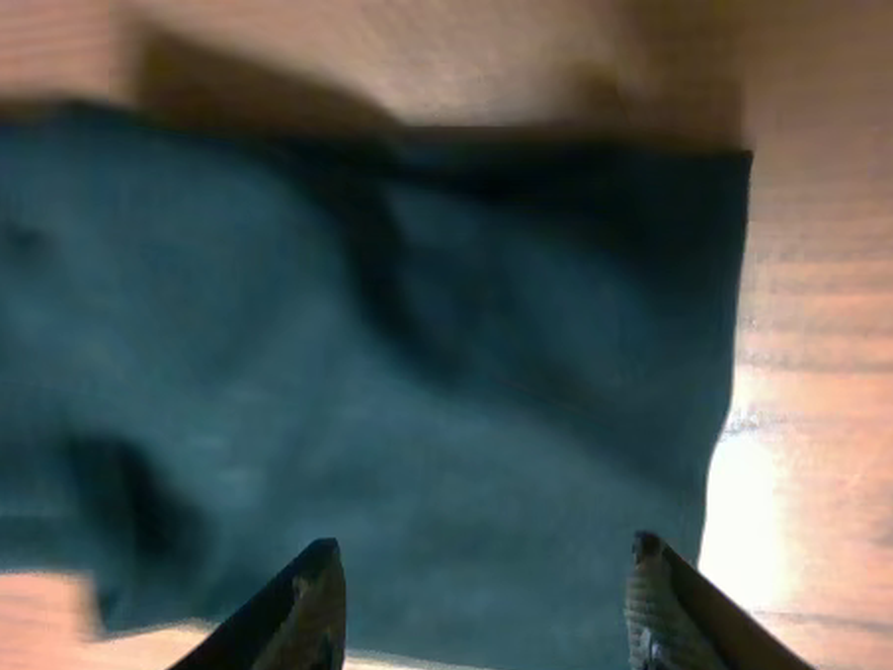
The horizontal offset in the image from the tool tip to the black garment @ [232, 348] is 0.062 m left.
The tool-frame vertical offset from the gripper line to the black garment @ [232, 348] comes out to 0.006 m up.
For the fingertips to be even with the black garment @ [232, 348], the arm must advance 0.072 m.
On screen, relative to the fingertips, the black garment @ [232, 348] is higher.
